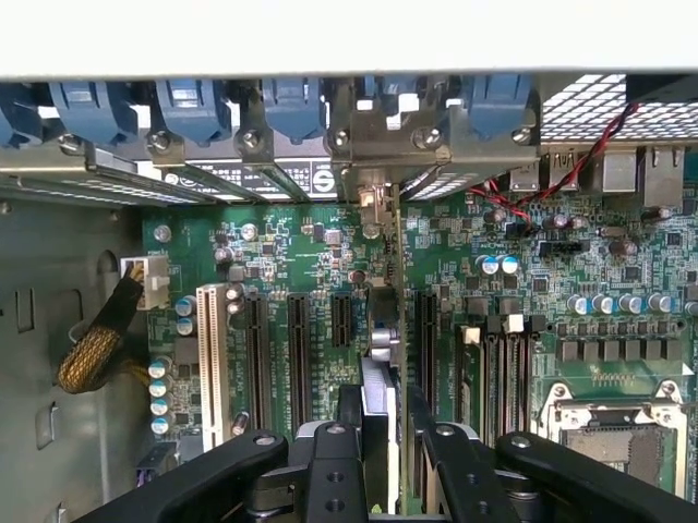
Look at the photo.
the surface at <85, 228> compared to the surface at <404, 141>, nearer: The surface at <404, 141>
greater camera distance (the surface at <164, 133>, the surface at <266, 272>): The surface at <266, 272>
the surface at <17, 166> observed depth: 9.5 cm
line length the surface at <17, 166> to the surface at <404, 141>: 8.7 cm
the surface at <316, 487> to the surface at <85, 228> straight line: 15.0 cm
